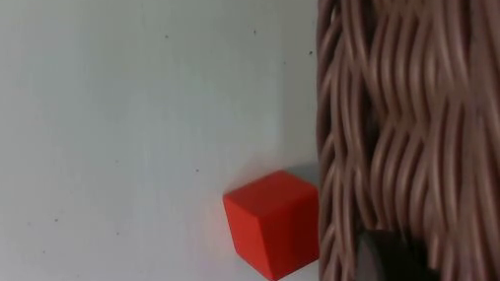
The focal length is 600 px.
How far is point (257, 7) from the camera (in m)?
0.243
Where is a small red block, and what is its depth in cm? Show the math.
Location: (272, 223)
Endpoints: (267, 174), (291, 273)
Apparent span = √((291 - 267)² + (273 - 174)²) = 102 px
Real span ≈ 4.1 cm
Distance from the camera = focal length × real span / apparent span = 600 × 4.1 / 102 = 24.1 cm
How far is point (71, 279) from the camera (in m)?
0.230
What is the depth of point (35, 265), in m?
0.223
